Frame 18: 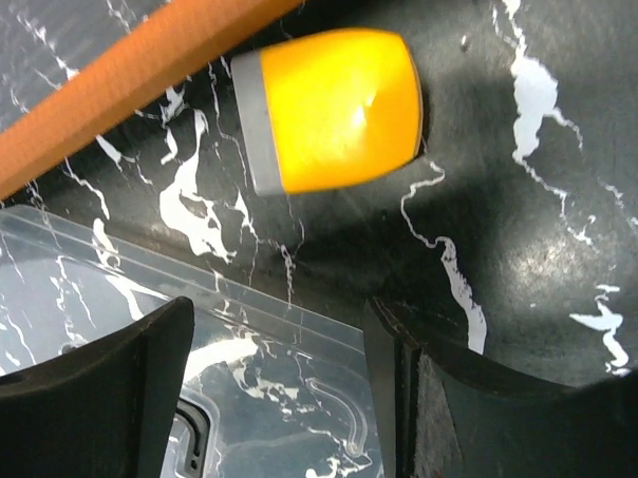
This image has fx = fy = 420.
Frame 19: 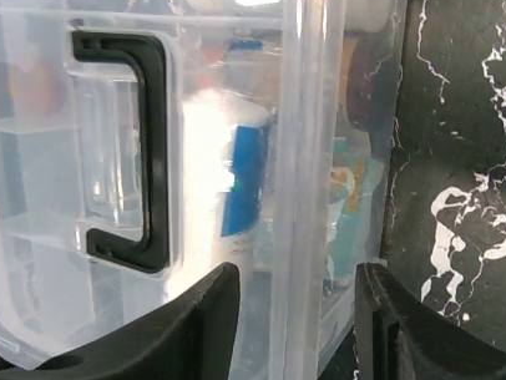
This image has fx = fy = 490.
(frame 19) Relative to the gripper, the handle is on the left.
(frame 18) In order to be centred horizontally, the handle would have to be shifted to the right.
